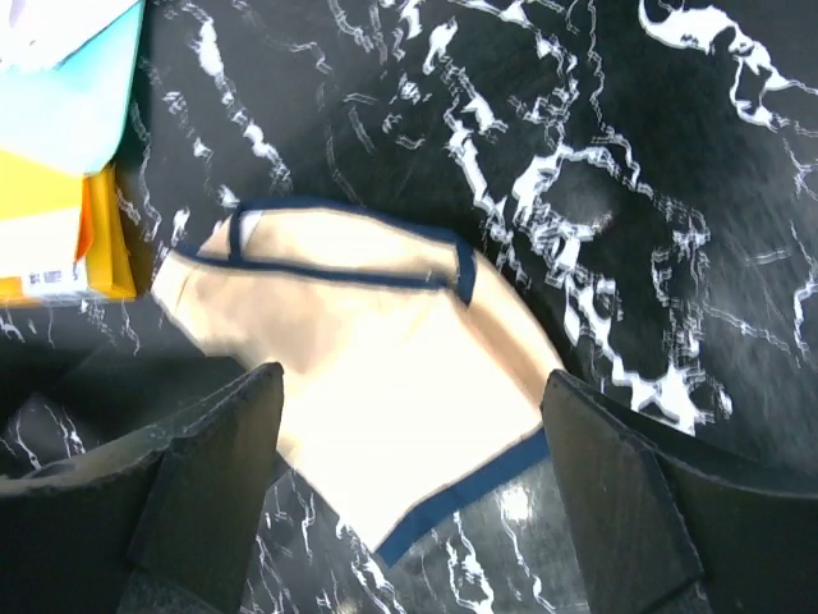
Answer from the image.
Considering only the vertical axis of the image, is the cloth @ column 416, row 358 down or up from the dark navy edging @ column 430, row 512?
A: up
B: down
A
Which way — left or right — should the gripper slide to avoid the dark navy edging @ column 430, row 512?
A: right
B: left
B
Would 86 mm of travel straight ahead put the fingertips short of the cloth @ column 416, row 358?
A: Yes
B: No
B
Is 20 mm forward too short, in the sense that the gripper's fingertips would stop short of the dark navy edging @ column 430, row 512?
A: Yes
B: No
B
